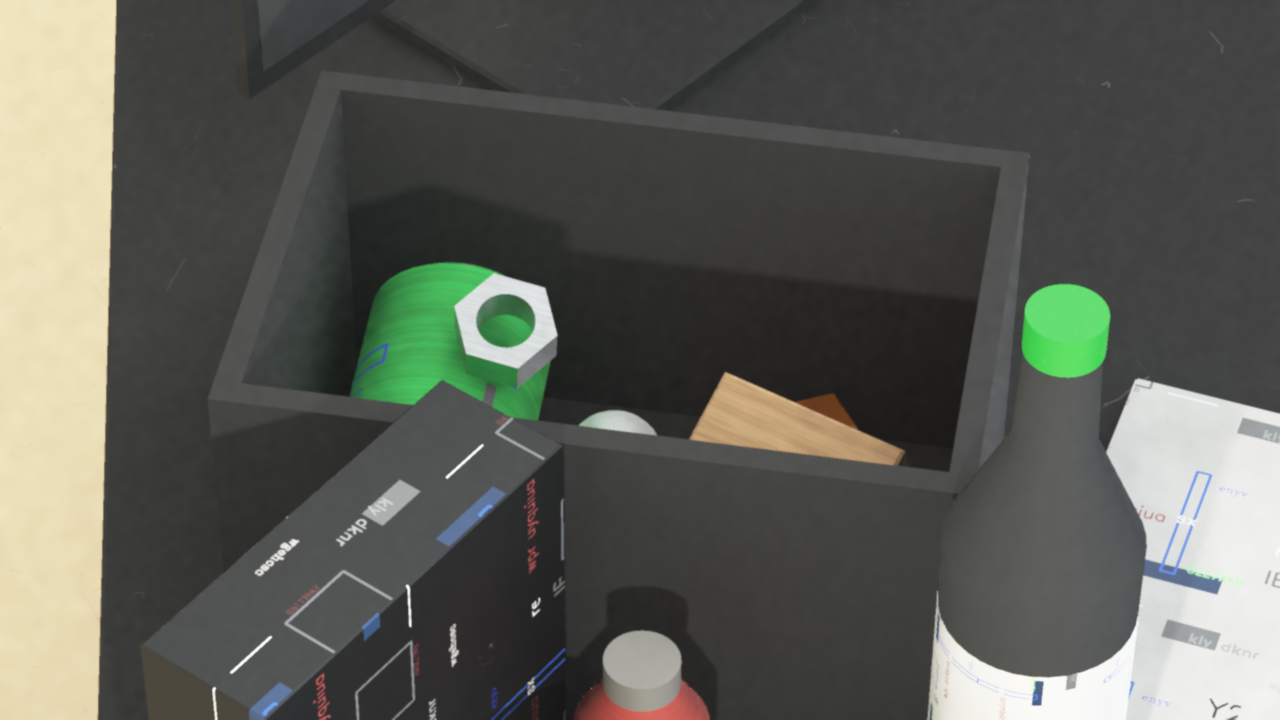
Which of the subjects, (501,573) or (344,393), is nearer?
(501,573)

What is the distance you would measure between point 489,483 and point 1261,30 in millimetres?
650

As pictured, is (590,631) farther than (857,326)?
No

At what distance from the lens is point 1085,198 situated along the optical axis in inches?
79.60

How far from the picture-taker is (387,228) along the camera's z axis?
1.866m

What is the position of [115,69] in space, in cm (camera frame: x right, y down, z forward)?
(-25.3, -14.0, 208.7)

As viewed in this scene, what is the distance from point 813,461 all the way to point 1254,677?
0.246 meters

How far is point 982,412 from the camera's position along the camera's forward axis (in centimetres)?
167.9

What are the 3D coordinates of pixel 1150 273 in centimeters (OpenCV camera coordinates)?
(23.5, -4.0, 198.5)

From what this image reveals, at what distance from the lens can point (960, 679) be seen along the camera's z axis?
5.344 ft

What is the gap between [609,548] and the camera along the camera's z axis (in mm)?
1702

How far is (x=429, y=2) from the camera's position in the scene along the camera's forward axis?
6.912ft

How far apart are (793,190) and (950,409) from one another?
0.451 ft

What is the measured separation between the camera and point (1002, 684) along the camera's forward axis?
5.296ft

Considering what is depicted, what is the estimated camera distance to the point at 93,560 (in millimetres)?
2788

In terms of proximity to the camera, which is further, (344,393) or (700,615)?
(344,393)

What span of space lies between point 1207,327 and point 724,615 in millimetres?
350
